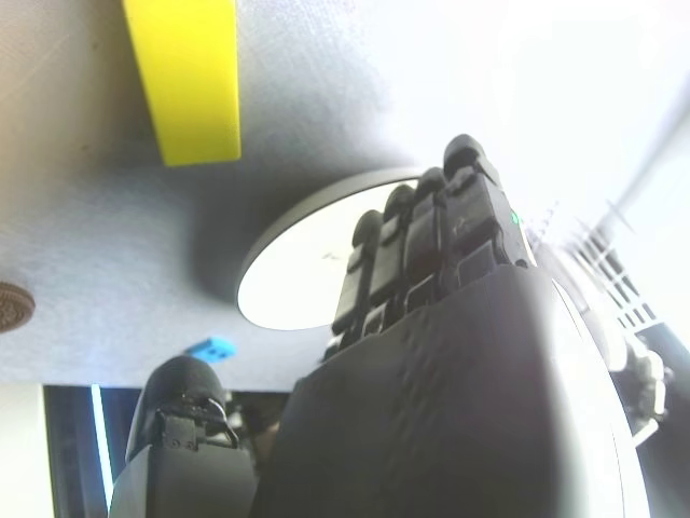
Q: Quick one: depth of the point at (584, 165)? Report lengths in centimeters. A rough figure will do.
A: Around 36 cm
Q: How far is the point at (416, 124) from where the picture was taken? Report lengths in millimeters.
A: Around 204 mm
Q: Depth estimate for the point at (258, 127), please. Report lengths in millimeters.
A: Around 159 mm
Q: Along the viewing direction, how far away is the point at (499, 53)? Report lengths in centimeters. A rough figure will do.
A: Around 19 cm
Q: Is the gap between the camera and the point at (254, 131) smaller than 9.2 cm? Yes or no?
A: No
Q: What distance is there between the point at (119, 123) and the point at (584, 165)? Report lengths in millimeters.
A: Around 388 mm
